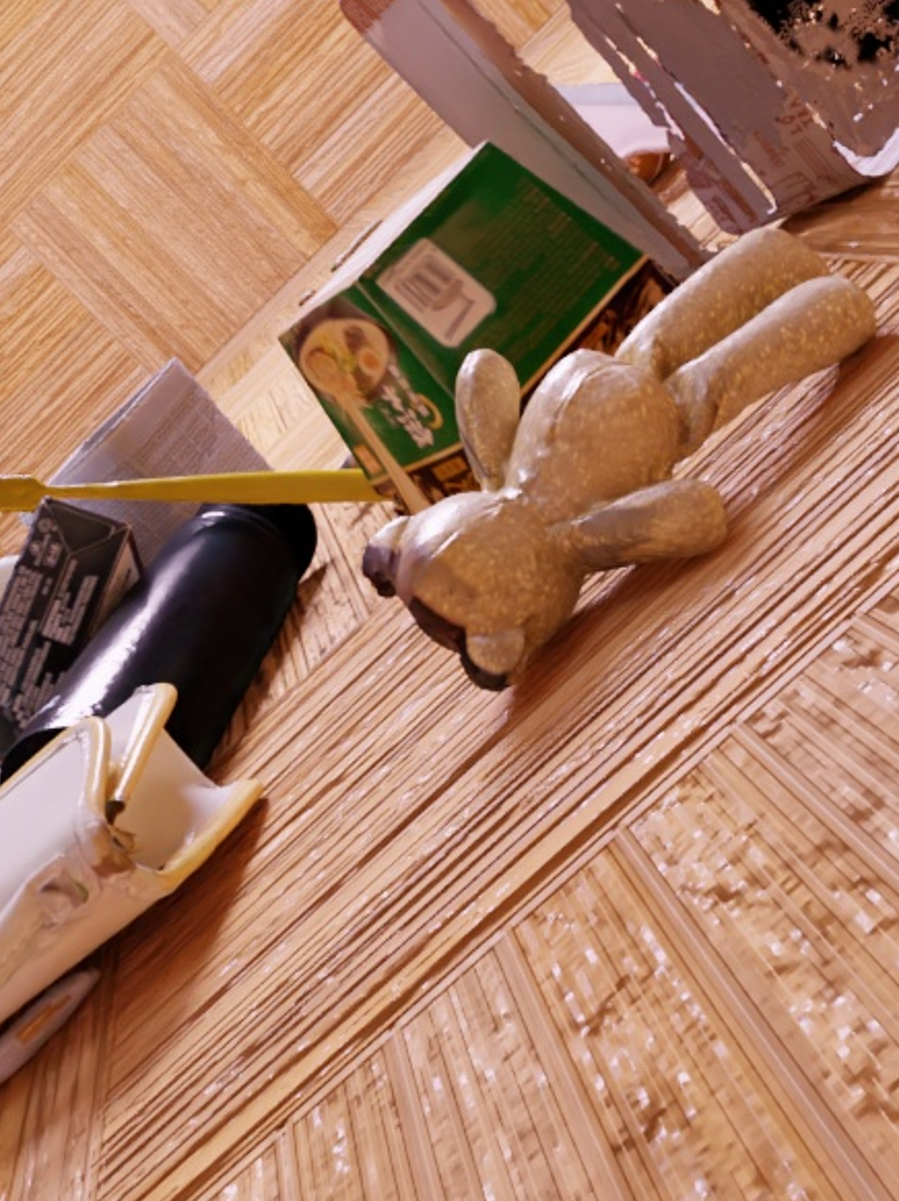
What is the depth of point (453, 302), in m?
0.642
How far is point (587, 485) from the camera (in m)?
0.499
